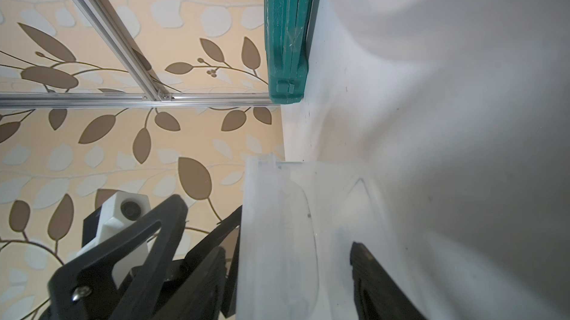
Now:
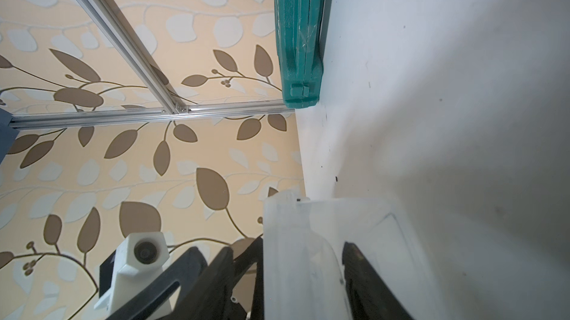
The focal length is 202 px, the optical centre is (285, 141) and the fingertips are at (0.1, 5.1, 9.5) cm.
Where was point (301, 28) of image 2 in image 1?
[289, 29]
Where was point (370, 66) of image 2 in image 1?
[347, 73]
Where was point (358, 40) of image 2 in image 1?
[339, 48]
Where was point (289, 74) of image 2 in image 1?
[275, 71]
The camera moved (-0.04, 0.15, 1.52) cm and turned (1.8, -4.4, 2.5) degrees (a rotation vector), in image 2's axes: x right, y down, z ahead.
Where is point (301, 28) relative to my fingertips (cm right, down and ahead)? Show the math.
Match in image 1: (289, 29)
Lens distortion: small
Without the rotation = (289, 29) rotated by (-1.8, 4.4, -2.5) degrees = (300, 36)
Parallax in y = 36 - 28 = 8 px, too small to triangulate
Depth ≈ 21.7 cm
Right of the camera ≈ 1.7 cm
Down from the camera ≈ -11.2 cm
Offset = (right, down, depth) - fingertips = (1.7, -11.2, 21.7) - (0.1, 5.1, 9.5) = (1.6, -16.3, 12.2) cm
Is that point where the fingertips would close? no
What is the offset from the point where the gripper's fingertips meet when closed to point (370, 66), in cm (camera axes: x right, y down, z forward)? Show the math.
Match in image 1: (347, 73)
Lens distortion: small
Without the rotation = (347, 73) rotated by (-1.8, 4.4, -2.5) degrees = (361, 75)
Parallax in x = 361 - 370 = -9 px, too small to triangulate
Depth ≈ 14.1 cm
Right of the camera ≈ 5.9 cm
Down from the camera ≈ -4.8 cm
Offset = (right, down, depth) - fingertips = (5.9, -4.8, 14.1) - (0.1, 5.1, 9.5) = (5.8, -9.9, 4.6) cm
Is that point where the fingertips would close? no
